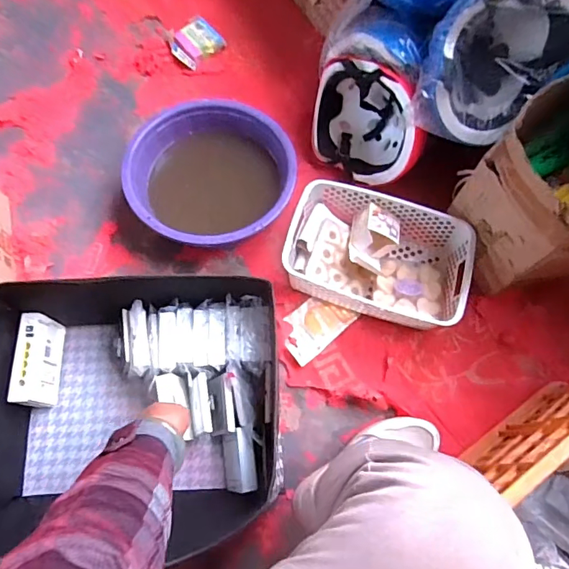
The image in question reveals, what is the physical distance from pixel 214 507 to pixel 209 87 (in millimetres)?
828

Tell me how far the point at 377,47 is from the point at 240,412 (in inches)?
24.03

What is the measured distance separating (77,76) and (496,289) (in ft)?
3.13

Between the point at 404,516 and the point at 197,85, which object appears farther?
the point at 197,85

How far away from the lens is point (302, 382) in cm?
76.3

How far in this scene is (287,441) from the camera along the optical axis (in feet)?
2.42

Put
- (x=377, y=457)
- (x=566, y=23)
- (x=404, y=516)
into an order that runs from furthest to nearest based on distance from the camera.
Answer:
(x=566, y=23), (x=377, y=457), (x=404, y=516)

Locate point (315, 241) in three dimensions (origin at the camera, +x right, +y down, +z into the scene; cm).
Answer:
(5.4, -7.5, 80.9)

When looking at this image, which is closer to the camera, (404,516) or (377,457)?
(404,516)

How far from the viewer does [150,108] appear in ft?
3.24

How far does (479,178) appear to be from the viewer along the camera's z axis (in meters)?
0.73

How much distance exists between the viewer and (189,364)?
68.8 cm

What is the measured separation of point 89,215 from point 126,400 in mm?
365

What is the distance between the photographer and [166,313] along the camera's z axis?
71.5 centimetres

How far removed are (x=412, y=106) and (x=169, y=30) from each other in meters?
0.63

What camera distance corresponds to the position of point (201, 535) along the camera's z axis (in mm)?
661

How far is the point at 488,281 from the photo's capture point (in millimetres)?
790

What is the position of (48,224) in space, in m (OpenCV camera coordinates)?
(-0.445, -0.113, 0.870)

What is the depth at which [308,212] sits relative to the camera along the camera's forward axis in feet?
2.71

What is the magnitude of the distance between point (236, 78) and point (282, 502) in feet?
2.82

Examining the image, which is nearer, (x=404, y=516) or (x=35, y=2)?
(x=404, y=516)

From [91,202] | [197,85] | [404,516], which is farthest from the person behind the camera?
[197,85]

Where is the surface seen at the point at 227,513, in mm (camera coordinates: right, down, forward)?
(-83, 331, 667)
